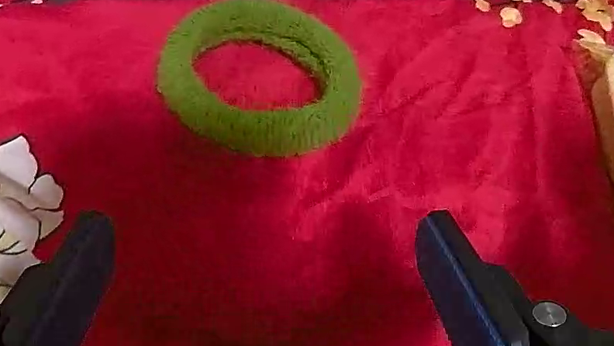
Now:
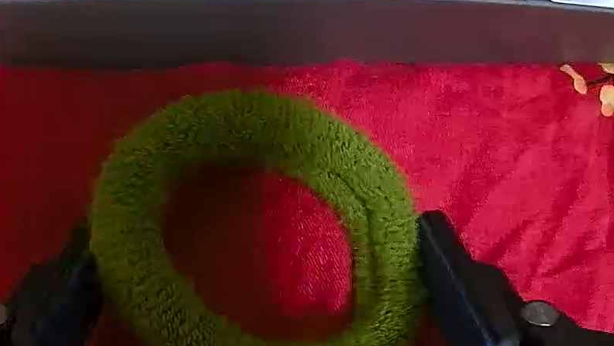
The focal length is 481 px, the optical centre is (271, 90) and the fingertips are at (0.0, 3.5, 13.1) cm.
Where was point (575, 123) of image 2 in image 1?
[472, 27]
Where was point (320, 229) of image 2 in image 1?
[294, 75]
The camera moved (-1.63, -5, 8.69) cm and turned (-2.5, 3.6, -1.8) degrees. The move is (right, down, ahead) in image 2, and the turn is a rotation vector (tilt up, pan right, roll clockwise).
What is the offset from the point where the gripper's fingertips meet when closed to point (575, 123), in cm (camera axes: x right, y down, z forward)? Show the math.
Match in image 1: (472, 27)
Lens distortion: too large to triangulate
Depth ≈ 14.3 cm
Right of the camera ≈ 10.6 cm
Down from the camera ≈ 1.2 cm
From the fingertips = (right, down, depth) − fingertips = (10.6, 1.2, 14.3) − (0.0, 3.5, 13.1) = (10.6, -2.3, 1.2) cm
If I closed now, would that point be between the fingertips? no
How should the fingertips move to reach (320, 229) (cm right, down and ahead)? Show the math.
Match in image 1: (294, 75)
Lens distortion: small
Corrected for the turn = (294, 75) rotated by (2.5, -3.6, 1.8) degrees = (265, 54)
Disparity in y = 54 − 229 = -175 px
Pixels from centre = 54 − 90 = -36 px
Depth = (focal length × move down − pixels from centre × move ahead) / disparity = (481 × (-5) − (-36) × 8.69) / (-175) = (-2405 − (-312.84)) / (-175) = -2092.16 / (-175) = 12.0 cm
Right of the camera ≈ 1.2 cm
Down from the camera ≈ 3.6 cm
From the fingertips = (right, down, depth) − fingertips = (1.2, 3.6, 12.0) − (0.0, 3.5, 13.1) = (1.2, 0.1, -1.1) cm
If I closed now, would that point be between the fingertips? yes
